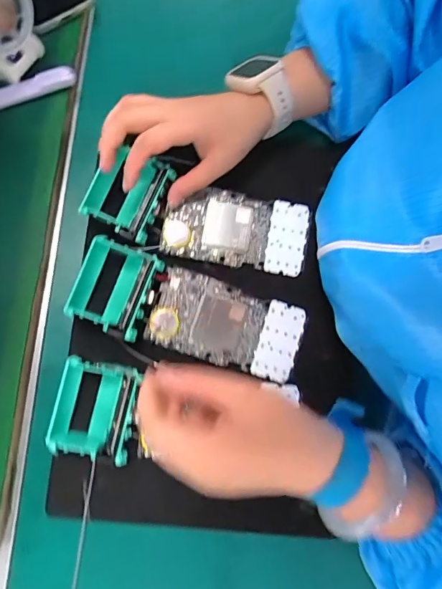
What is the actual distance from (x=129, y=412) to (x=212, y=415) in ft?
0.326

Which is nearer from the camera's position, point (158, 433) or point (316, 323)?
point (158, 433)

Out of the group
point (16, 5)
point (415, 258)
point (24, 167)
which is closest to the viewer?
point (415, 258)

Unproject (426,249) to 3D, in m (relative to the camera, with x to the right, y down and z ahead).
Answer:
(0.141, -0.031, 0.281)

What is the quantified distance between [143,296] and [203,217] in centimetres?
9.3

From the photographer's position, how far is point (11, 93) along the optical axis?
384 millimetres

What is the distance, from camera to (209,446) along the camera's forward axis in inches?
9.22

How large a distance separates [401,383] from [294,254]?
0.154 metres

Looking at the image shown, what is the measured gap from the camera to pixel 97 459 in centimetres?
31.1

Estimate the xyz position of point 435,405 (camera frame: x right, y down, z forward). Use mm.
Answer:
(125, 65, 239)

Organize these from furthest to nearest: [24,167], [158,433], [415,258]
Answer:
[24,167] → [415,258] → [158,433]

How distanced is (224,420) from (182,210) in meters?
0.200

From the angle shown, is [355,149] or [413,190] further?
[355,149]

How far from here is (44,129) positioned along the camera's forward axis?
0.394 metres

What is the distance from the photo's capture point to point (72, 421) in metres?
0.342

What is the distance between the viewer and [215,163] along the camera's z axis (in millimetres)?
350

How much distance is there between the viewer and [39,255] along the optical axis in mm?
384

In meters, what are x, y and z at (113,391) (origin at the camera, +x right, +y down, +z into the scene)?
(-0.087, 0.079, 0.332)

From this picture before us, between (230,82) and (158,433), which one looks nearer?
(158,433)

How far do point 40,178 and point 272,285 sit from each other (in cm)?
24.2

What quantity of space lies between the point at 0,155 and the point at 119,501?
0.329m

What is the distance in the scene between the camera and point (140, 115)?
0.330 metres

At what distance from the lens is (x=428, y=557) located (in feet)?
0.866
